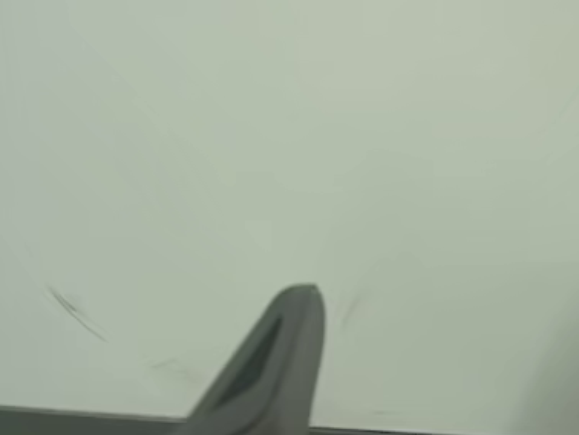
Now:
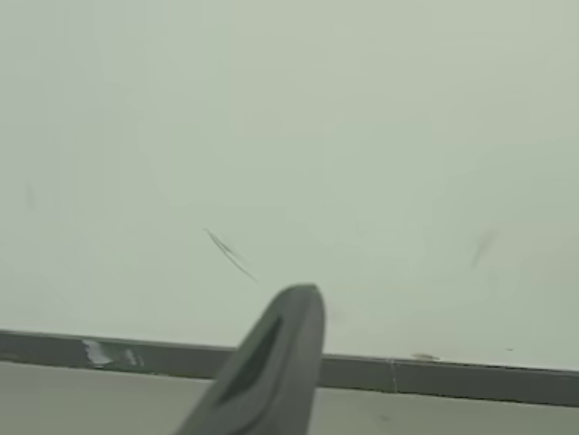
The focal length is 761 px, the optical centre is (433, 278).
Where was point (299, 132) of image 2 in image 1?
[148, 187]
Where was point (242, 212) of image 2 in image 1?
[88, 269]
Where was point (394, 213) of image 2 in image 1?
[254, 274]
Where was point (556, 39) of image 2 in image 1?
[418, 101]
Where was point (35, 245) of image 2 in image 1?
out of view
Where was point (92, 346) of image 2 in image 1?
out of view
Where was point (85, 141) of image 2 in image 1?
out of view
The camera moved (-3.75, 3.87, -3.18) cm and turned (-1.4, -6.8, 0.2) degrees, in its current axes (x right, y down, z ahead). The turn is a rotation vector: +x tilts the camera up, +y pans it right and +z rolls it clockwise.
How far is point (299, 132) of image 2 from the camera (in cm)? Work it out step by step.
Match in image 1: (148, 187)
Lens distortion: small
Without the rotation = (148, 187) rotated by (1.4, 6.8, -0.2) degrees = (246, 173)
Shift in x = 246 − 299 = -53 px
Pixels from centre = 246 − 433 = -187 px
Depth = (focal length × move right − pixels from centre × move ahead) ÷ shift = (761 × (-3.75) − (-187) × (-3.18)) ÷ (-53) = (-2853.75 − 594.66) ÷ (-53) = -3448.41 ÷ (-53) = 65.1 cm
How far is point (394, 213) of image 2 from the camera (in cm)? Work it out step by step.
Match in image 1: (254, 274)
Lens distortion: small
Without the rotation = (254, 274) rotated by (1.4, 6.8, -0.2) degrees = (347, 256)
Shift in x = 347 − 394 = -47 px
Pixels from centre = 347 − 433 = -86 px
Depth = (focal length × move right − pixels from centre × move ahead) ÷ shift = (761 × (-3.75) − (-86) × (-3.18)) ÷ (-47) = (-2853.75 − 273.48) ÷ (-47) = -3127.23 ÷ (-47) = 66.5 cm
